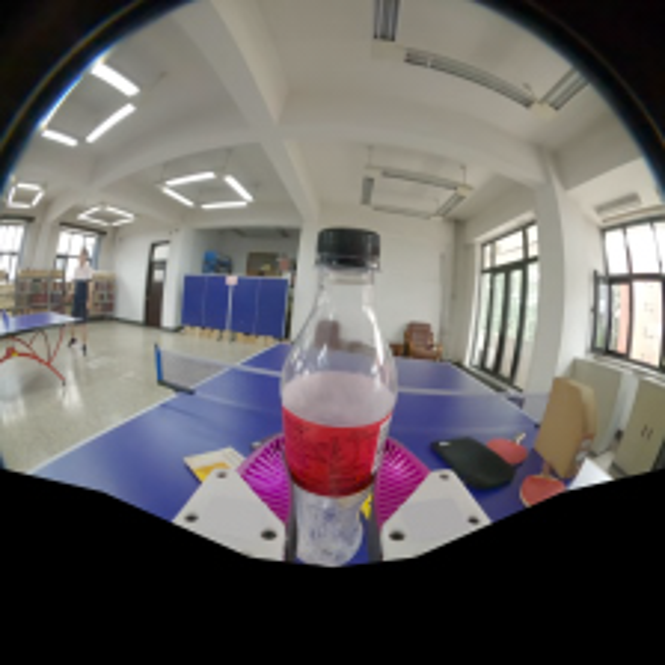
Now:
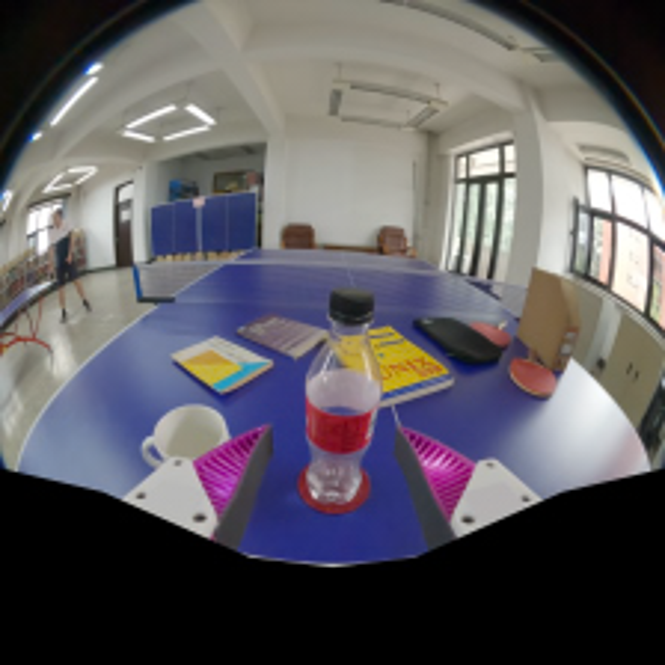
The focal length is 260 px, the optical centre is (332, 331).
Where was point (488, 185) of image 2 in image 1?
[512, 273]
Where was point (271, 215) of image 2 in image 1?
[301, 304]
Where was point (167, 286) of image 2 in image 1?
[189, 374]
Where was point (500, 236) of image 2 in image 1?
[524, 325]
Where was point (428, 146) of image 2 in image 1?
[455, 236]
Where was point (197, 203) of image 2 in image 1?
[230, 280]
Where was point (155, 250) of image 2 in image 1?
[184, 320]
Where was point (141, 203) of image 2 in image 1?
[175, 267]
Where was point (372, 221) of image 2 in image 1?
[400, 316]
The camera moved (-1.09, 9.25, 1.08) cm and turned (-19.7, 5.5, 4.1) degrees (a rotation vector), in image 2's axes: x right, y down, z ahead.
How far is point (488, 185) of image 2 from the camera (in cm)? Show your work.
Match in image 1: (512, 273)
Lens distortion: too large to triangulate
Estimated depth ≈ 352.8 cm
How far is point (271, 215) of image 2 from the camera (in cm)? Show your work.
Match in image 1: (301, 304)
Lens distortion: too large to triangulate
Estimated depth ≈ 515.4 cm
